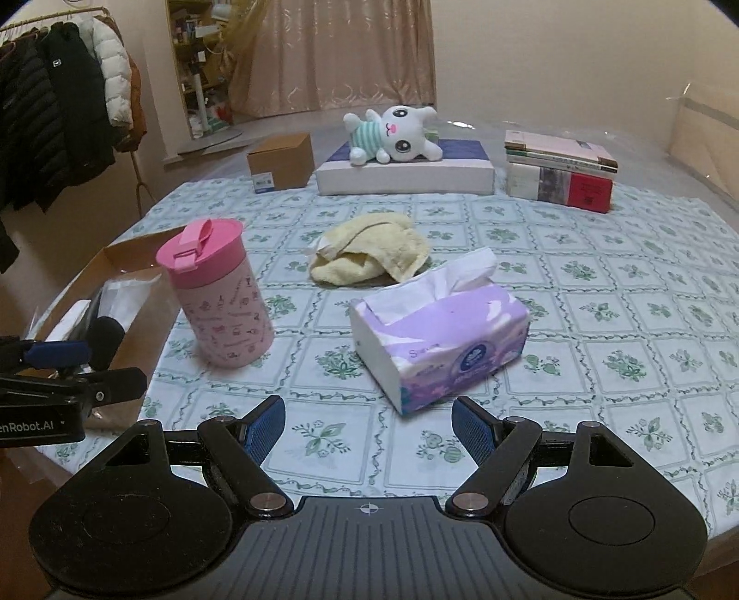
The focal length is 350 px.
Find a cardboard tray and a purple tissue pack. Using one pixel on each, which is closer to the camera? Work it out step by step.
Cardboard tray: pixel (124, 253), depth ≈ 50.3 cm
Purple tissue pack: pixel (439, 342), depth ≈ 25.8 cm
Comparison: 25.8 < 50.3
Closer to the camera: purple tissue pack
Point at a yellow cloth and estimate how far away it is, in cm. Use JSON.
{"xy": [370, 253], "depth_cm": 41.2}
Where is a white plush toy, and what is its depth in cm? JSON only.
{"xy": [394, 134], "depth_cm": 59.8}
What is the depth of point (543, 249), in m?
0.461
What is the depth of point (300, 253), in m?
0.516
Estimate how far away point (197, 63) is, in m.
1.301
